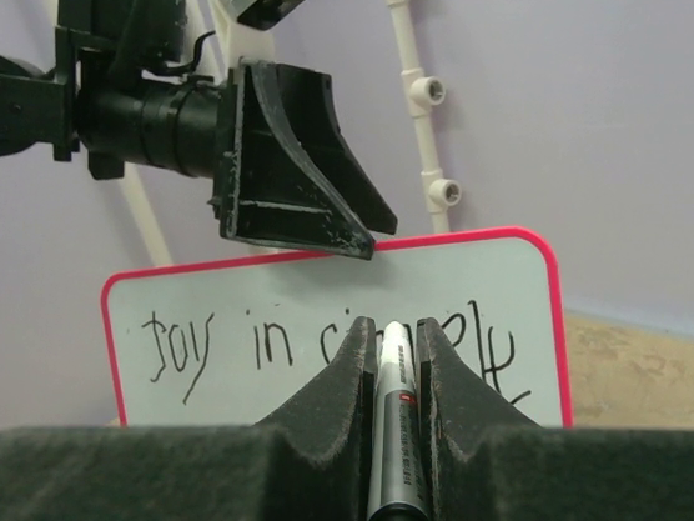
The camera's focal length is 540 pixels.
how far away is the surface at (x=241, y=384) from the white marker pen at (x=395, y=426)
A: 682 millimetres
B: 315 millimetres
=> B
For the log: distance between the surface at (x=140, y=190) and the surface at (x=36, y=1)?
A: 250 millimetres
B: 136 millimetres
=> A
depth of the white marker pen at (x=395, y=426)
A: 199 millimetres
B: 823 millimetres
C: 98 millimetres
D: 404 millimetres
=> C
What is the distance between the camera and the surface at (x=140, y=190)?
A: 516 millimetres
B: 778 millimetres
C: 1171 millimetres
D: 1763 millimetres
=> B
